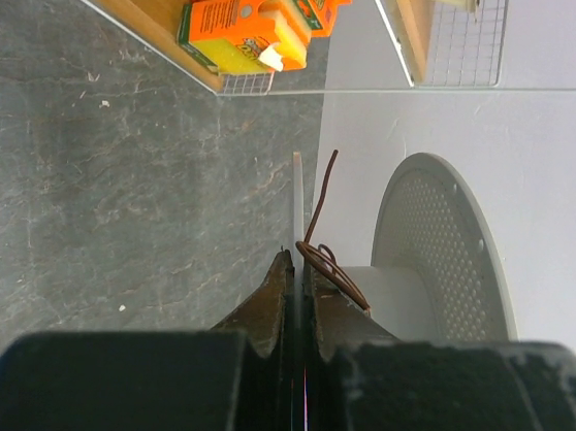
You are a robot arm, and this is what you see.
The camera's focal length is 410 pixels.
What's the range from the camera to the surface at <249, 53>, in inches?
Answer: 16.1 inches
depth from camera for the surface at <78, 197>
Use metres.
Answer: 0.363 metres
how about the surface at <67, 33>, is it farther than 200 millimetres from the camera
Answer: yes
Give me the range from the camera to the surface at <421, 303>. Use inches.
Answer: 7.2 inches
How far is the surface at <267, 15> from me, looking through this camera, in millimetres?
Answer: 373 millimetres
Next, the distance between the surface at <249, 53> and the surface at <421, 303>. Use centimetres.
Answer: 32.1 centimetres
